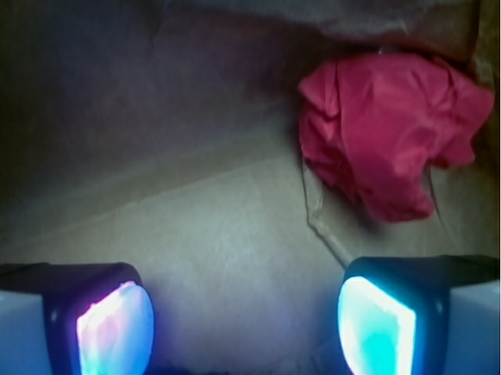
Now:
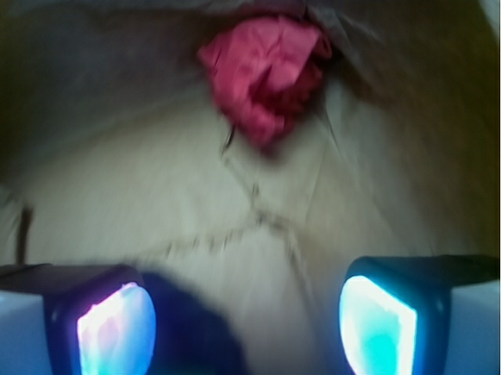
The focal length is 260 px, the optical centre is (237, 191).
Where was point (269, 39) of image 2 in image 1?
[437, 91]
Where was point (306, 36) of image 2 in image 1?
[483, 96]
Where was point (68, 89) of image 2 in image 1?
[85, 118]
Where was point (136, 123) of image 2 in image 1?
[187, 174]
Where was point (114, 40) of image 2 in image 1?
[167, 49]
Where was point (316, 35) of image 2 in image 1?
[492, 97]
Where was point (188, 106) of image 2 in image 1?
[257, 152]
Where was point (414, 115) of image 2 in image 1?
out of view
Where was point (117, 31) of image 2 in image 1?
[174, 37]
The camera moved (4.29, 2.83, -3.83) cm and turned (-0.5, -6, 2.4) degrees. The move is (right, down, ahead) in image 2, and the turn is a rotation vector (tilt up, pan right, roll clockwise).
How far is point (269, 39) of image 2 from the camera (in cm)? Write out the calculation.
Match in image 1: (437, 91)
Lens distortion: too large to triangulate
Estimated depth ≈ 9.3 cm
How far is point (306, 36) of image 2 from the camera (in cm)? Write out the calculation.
Match in image 1: (483, 96)
Lens distortion: too large to triangulate
Estimated depth ≈ 9.1 cm
